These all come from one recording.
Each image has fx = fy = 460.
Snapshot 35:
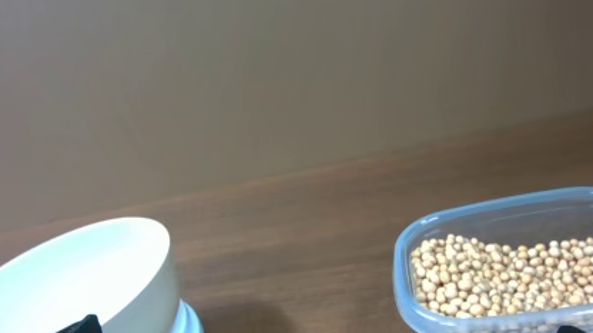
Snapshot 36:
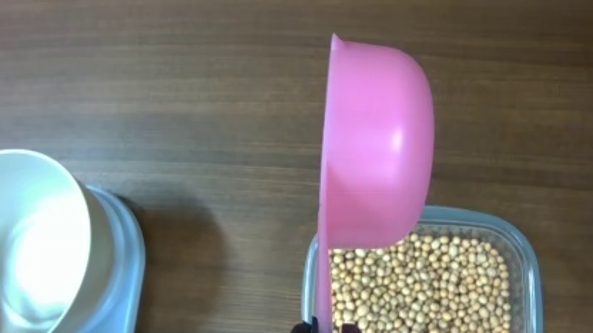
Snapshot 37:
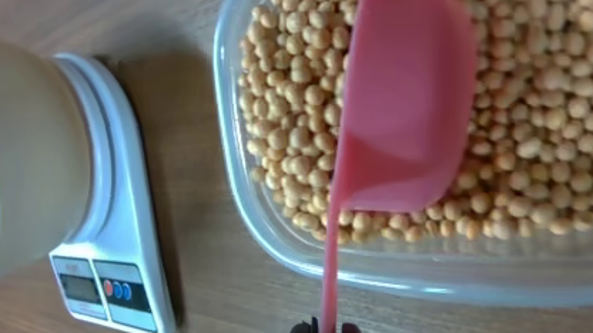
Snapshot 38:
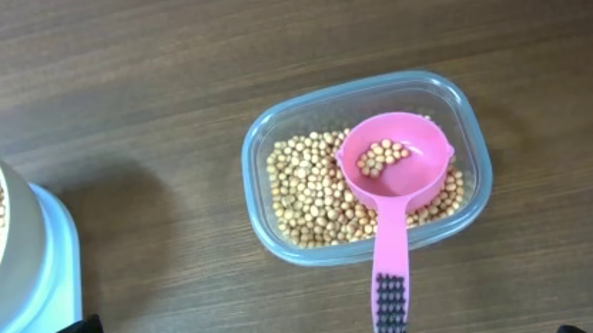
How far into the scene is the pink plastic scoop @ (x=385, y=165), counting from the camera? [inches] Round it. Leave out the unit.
13

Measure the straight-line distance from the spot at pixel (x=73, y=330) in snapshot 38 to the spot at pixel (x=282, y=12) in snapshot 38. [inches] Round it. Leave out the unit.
16

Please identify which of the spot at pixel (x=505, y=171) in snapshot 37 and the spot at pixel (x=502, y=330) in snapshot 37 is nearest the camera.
spot at pixel (x=505, y=171) in snapshot 37

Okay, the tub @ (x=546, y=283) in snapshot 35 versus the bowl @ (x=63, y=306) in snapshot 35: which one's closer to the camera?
tub

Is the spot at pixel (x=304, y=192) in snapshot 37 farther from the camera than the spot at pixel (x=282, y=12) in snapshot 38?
no

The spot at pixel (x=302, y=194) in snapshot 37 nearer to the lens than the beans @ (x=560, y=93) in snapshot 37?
no

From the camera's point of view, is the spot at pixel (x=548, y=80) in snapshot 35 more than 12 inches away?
yes

